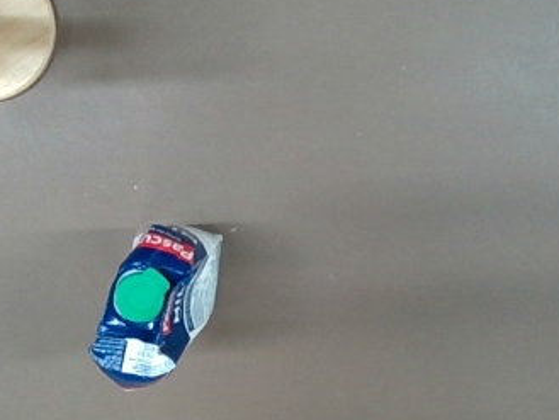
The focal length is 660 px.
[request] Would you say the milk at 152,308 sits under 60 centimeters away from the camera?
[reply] yep
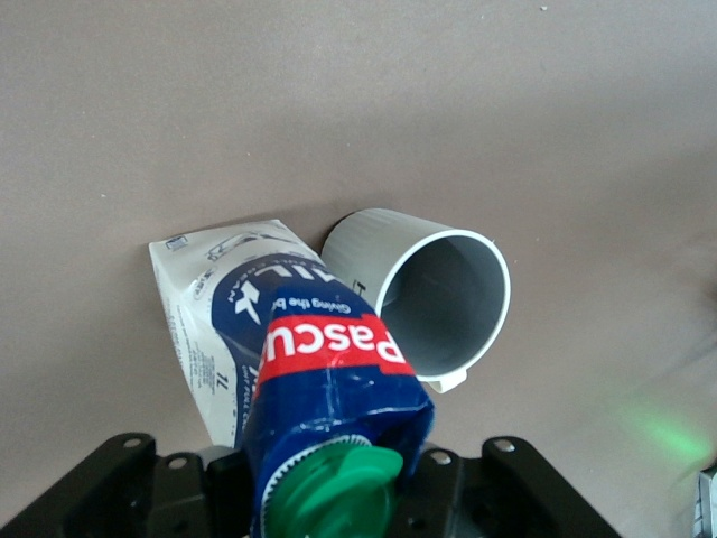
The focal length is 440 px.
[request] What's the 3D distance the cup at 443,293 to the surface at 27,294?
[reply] roughly 23.6 centimeters
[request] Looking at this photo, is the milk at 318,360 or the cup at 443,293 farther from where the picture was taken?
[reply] the cup
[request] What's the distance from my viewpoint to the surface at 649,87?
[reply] roughly 36.0 centimeters
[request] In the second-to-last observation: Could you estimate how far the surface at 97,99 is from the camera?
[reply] roughly 57.5 centimeters
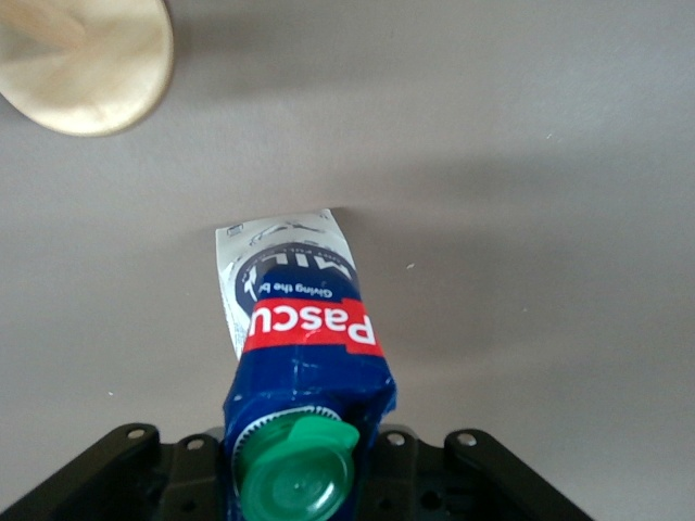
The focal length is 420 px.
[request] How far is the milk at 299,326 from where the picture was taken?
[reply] roughly 12.7 centimeters
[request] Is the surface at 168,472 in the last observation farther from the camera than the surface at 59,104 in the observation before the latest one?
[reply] nope
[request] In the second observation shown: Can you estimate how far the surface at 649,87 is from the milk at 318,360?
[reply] roughly 39.4 centimeters
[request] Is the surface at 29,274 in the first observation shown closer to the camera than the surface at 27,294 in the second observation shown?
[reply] nope
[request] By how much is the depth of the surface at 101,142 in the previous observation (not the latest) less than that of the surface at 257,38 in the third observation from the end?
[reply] 35.6 centimeters
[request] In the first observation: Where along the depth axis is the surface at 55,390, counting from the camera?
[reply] roughly 60.2 centimeters
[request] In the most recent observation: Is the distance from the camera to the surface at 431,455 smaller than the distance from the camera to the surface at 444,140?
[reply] yep
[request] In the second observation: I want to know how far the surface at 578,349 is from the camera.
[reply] roughly 41.9 centimeters
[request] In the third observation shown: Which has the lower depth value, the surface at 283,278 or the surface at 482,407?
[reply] the surface at 283,278
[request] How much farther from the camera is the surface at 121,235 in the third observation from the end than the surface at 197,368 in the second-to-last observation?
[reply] 41.4 centimeters
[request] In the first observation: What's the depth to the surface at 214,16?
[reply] roughly 57.6 centimeters
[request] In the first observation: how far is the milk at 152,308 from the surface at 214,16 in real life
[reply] roughly 28.6 centimeters
